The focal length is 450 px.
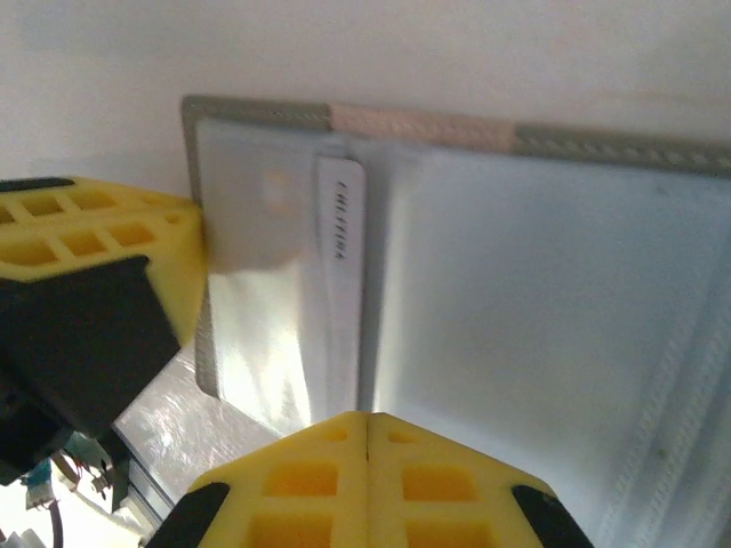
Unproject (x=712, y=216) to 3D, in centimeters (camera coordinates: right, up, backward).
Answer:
(5.6, 0.9, -7.1)

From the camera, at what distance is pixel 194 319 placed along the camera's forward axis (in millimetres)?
135

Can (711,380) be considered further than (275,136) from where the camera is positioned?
No

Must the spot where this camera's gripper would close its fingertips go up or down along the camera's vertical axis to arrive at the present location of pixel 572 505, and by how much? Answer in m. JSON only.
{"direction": "down", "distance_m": 0.019}

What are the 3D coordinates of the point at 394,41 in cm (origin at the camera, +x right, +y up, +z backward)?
(0.7, 4.9, -9.4)

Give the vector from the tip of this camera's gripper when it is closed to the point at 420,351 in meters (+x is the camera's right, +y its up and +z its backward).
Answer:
(0.013, 0.014, -0.019)

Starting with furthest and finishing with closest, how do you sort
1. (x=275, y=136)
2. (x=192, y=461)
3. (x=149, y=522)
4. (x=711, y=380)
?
1. (x=149, y=522)
2. (x=192, y=461)
3. (x=275, y=136)
4. (x=711, y=380)

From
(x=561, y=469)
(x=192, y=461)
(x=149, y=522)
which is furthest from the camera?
(x=149, y=522)

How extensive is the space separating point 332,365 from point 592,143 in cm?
8.9

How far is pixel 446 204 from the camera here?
9.8 centimetres

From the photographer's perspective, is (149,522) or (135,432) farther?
(149,522)

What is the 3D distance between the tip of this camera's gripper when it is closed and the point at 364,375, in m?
0.034

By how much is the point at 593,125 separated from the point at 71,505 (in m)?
0.461

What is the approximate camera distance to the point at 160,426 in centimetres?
22.5

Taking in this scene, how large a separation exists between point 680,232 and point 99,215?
0.132 m

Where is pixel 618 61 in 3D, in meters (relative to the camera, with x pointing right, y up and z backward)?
(0.042, 0.035, -0.072)

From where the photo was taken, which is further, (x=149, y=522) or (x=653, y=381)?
(x=149, y=522)

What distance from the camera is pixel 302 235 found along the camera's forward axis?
0.412 ft

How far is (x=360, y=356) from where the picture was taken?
0.414 ft

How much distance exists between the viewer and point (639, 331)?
0.082m

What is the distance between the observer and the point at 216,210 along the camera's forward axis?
14.5 centimetres

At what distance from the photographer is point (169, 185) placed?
0.513 feet

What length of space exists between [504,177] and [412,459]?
0.055 m

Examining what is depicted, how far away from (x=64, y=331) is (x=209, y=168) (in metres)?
0.065

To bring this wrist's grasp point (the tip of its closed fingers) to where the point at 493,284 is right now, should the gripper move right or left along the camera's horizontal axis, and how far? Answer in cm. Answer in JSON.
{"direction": "right", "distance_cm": 2.7}

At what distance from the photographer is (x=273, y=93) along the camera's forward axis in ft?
0.383
